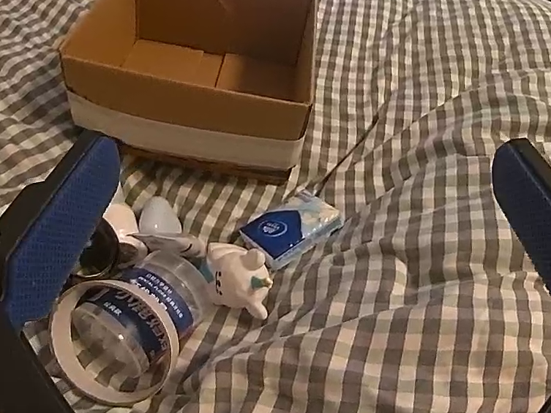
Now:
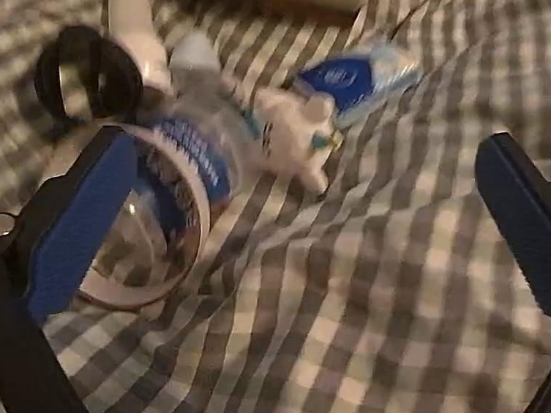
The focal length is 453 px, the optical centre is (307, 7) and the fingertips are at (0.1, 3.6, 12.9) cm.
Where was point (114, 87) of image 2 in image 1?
[97, 247]
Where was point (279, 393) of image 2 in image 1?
out of view
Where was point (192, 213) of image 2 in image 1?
[165, 339]
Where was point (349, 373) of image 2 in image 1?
out of view
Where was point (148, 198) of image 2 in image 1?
[132, 329]
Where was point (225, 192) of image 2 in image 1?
[190, 323]
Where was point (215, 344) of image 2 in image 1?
out of view
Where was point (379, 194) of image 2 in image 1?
[303, 318]
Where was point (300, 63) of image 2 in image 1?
[245, 216]
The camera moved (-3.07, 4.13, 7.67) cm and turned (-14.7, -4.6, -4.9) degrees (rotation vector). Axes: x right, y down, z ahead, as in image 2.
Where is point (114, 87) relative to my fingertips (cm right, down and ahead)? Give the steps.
Match in image 1: (97, 247)
Lens distortion: too large to triangulate
Depth by eye ≈ 23.3 cm
Right of the camera ≈ -10.8 cm
Down from the camera ≈ 4.5 cm
From the fingertips = (right, down, depth) - fingertips = (-10.8, 4.5, 23.3) - (0.1, 3.6, 12.9) = (-10.9, 0.9, 10.4) cm
Between the fingers? no
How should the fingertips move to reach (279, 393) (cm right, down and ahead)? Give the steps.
Match in image 1: out of view, so can't triangulate
Depth by eye ≈ 11.3 cm
Right of the camera ≈ -1.0 cm
Down from the camera ≈ 13.4 cm
From the fingertips = (right, down, depth) - fingertips = (-1.0, 13.4, 11.3) - (0.1, 3.6, 12.9) = (-1.1, 9.8, -1.6) cm
Between the fingers? no
